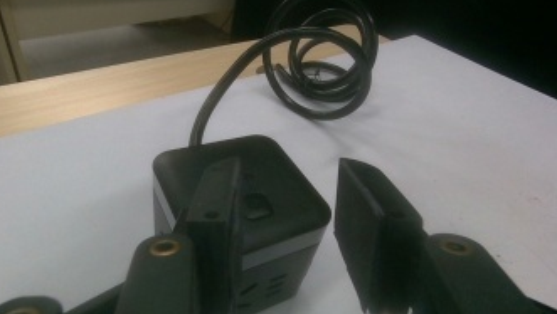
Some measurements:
Q: Point to the black cube.
A: <251, 209>
